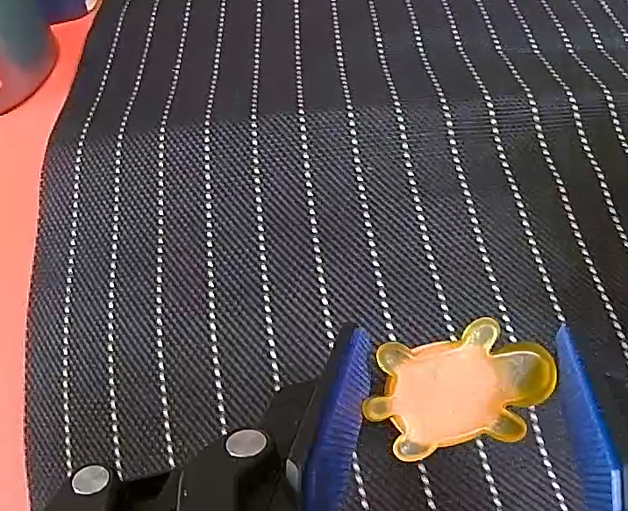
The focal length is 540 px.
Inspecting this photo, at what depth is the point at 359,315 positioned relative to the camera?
18.4cm

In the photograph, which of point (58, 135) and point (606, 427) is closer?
point (606, 427)

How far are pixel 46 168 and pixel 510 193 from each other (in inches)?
7.99

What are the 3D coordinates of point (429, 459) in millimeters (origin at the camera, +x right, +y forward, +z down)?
(33, 160, 65)

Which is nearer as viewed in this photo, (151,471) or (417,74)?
(151,471)

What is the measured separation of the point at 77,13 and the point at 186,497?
0.958ft

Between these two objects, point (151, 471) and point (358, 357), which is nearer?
point (358, 357)

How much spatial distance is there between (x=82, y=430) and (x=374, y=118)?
169mm

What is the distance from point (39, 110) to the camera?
0.805ft

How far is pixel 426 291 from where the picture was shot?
7.34 inches

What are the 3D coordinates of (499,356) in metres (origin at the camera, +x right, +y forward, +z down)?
(0.039, 0.111, 0.023)

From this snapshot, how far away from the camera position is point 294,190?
0.684ft

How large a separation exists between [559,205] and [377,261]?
7.7 centimetres

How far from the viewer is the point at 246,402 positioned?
0.17 meters

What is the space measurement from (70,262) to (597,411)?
0.629ft

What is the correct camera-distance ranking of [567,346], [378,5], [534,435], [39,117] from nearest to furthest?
[567,346] → [534,435] → [39,117] → [378,5]

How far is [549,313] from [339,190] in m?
0.09

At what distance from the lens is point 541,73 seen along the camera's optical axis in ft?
0.75

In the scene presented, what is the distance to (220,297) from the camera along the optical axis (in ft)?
0.63

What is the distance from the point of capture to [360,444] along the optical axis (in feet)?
0.54

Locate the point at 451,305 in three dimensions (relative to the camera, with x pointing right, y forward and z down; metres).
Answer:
(0.047, 0.183, 0.018)

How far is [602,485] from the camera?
0.237 feet

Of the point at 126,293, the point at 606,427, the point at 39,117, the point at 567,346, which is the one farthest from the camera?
the point at 39,117
